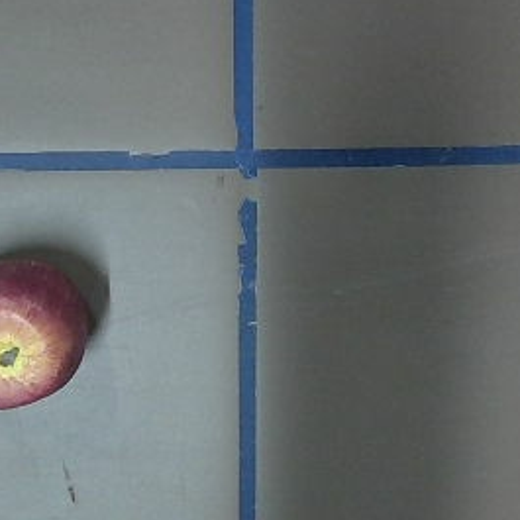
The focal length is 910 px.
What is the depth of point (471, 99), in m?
0.48
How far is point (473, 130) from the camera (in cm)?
47.9
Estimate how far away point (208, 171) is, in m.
0.49
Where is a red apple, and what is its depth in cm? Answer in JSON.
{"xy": [12, 334], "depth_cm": 44.5}
